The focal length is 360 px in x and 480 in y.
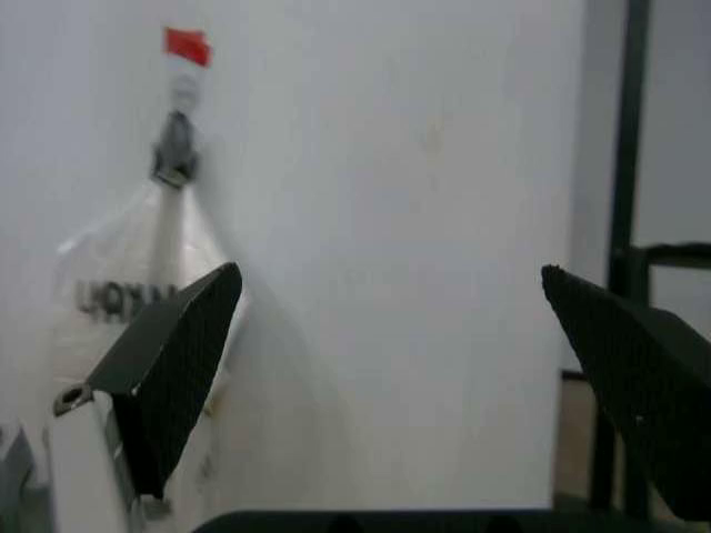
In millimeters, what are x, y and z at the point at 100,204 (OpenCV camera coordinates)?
(-314, -60, 447)

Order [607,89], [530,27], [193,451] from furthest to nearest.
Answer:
1. [607,89]
2. [530,27]
3. [193,451]

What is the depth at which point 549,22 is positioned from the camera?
49.8 cm

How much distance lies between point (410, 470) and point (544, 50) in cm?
46.7

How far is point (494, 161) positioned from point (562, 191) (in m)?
0.099

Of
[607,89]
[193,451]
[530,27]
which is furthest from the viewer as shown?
[607,89]

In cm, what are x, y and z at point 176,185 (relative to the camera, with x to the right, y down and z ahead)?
(-21.2, -7.5, 43.4)

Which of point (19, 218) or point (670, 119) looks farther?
point (670, 119)

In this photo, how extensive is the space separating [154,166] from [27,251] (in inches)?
7.35

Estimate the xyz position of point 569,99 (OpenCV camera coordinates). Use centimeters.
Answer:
(30.8, -18.0, 50.5)

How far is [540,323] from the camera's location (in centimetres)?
47.6

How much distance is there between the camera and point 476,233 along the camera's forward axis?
0.484 meters

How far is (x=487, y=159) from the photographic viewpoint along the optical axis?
19.49 inches

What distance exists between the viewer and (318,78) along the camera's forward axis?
48.8cm

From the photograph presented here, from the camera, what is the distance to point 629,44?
0.905m

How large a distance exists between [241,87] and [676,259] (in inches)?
39.69

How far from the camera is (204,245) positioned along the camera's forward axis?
403mm

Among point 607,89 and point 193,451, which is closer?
point 193,451

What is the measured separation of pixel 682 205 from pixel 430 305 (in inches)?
40.12

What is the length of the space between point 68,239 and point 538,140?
0.626m

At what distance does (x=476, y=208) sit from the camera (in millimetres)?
488

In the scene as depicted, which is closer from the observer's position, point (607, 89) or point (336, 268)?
point (336, 268)

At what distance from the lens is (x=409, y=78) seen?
494 millimetres
